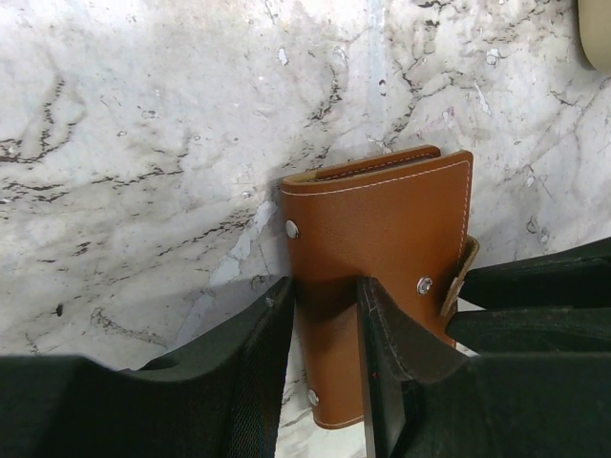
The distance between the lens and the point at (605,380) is 3.1cm.
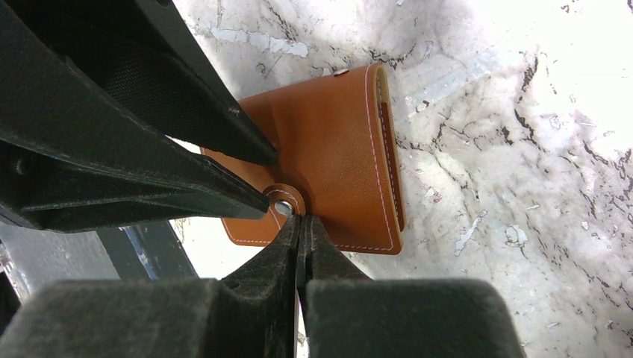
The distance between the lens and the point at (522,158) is 11.4cm.
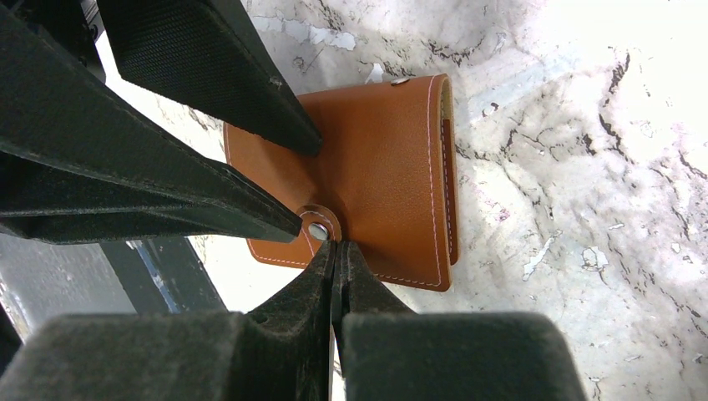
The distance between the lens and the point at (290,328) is 6.5cm.
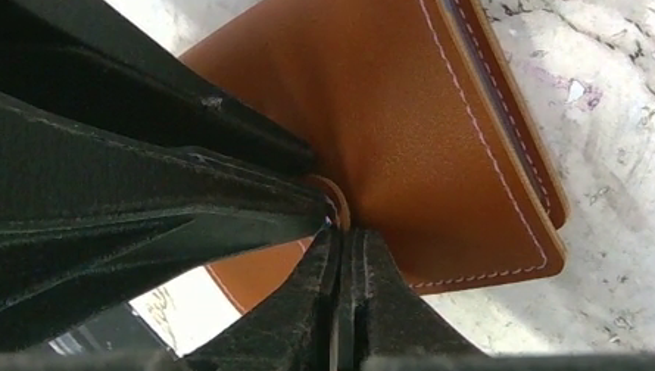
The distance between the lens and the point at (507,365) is 3.3cm.
